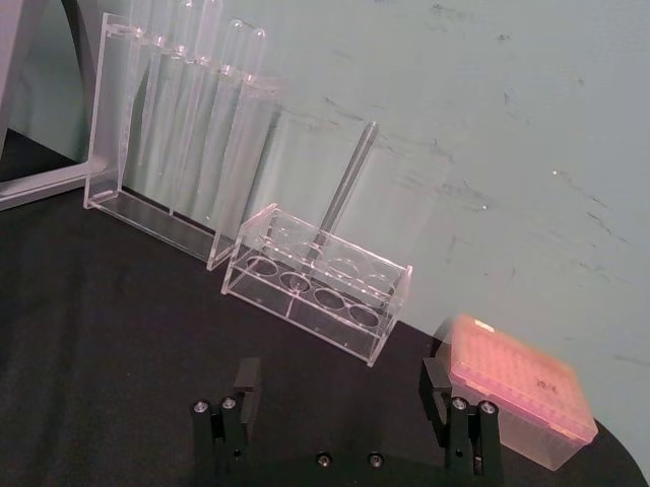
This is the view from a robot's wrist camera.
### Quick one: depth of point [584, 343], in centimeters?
Around 39.2cm.

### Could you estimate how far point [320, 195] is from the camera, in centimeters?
Somewhere near 41.4cm.

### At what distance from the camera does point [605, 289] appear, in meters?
The camera is 0.367m from point [605, 289].

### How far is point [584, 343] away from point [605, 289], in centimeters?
Best guess: 6.1cm.

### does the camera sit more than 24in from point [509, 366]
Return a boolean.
False

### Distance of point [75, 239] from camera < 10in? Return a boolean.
False

